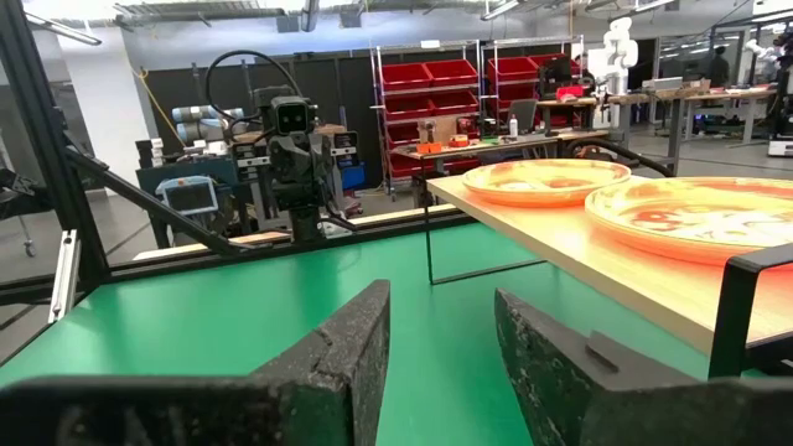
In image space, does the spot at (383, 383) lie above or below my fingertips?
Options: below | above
below
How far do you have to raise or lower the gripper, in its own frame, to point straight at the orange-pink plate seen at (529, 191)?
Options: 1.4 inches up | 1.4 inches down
1.4 inches down
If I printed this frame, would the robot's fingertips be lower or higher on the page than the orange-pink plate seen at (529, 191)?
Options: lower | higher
lower
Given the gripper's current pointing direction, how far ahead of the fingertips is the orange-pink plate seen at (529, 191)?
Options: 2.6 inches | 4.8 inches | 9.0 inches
9.0 inches
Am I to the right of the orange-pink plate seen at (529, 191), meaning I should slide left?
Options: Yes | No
No
